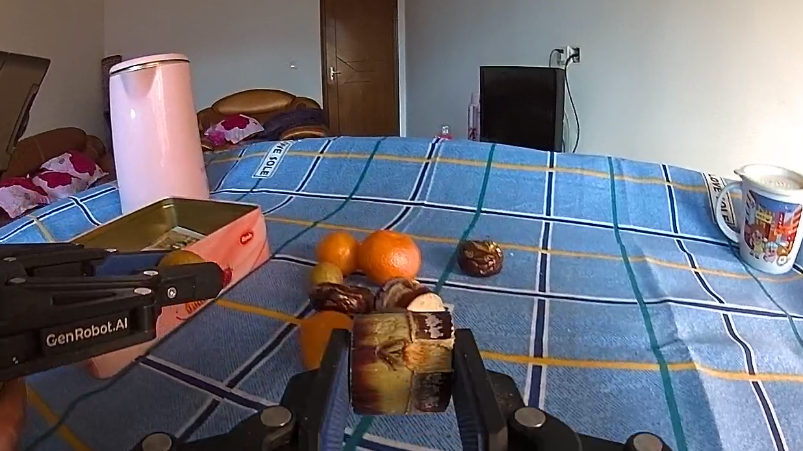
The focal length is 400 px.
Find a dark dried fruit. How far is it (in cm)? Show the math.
Location: (477, 257)
Edges: (457, 258), (503, 258)
Span in the image = 503 - 457 = 46 px
True span ≈ 3.7 cm
Distance = focal length * true span / span in the image = 400 * 3.7 / 46 = 32.2 cm
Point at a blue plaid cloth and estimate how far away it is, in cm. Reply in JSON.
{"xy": [622, 313], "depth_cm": 24.7}
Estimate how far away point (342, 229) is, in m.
0.403
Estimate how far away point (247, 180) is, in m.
0.552
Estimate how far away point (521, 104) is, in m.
1.785
